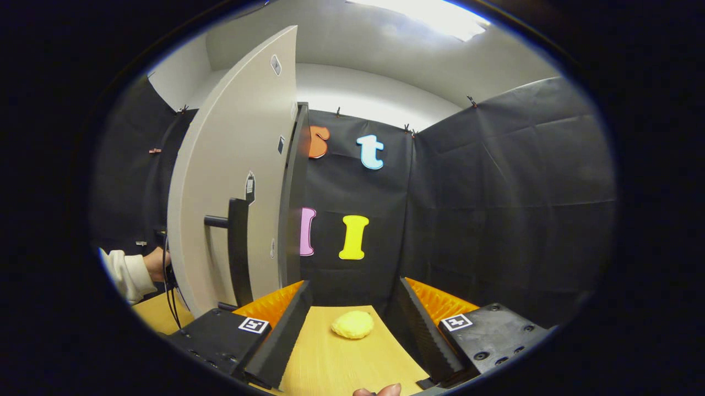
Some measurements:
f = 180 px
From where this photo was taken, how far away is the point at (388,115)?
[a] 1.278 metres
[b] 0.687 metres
a
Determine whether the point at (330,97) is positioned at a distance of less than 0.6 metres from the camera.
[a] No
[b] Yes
a
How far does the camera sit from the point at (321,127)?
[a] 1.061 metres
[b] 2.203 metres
a
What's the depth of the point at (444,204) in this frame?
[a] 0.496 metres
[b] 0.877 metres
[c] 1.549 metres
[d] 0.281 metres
b
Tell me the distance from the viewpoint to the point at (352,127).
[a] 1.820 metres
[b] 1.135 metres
b
